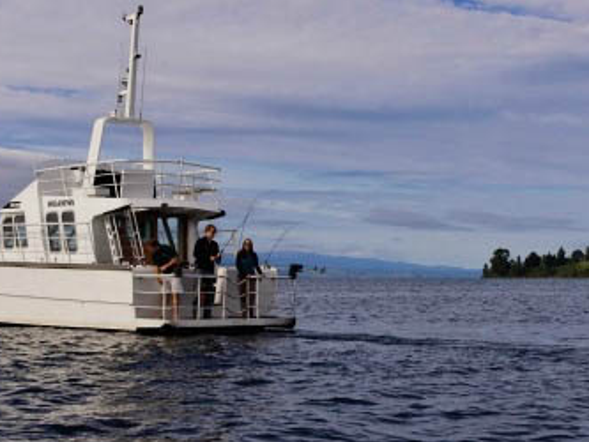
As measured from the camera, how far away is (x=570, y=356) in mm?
26563

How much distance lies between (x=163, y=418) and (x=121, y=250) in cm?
1369

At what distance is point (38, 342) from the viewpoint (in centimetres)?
2616

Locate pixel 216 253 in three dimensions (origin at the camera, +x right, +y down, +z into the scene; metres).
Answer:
(-2.20, 0.93, 28.44)

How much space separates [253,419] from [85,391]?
3.97m

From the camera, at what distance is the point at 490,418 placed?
15.8 m

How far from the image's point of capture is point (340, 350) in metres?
26.2

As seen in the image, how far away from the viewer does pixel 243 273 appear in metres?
28.7

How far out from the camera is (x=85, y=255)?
92.5ft

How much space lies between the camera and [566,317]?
48.5 m

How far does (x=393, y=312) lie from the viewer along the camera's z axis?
5386 centimetres

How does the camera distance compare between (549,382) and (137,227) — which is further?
(137,227)

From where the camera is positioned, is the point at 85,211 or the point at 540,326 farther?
the point at 540,326

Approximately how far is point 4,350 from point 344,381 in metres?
9.12

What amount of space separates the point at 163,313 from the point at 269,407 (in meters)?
10.7

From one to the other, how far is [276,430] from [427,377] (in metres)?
7.13

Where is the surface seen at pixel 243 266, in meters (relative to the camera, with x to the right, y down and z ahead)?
(-1.46, 1.29, 28.65)

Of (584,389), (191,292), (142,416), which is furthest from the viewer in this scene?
(191,292)

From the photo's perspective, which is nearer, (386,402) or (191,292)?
(386,402)

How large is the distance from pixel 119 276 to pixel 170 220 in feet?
11.5

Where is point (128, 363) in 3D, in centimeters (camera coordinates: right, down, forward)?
(-361, 309, 2180)

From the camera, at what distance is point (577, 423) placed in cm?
1540

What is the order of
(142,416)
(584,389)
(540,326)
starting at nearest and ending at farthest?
(142,416)
(584,389)
(540,326)
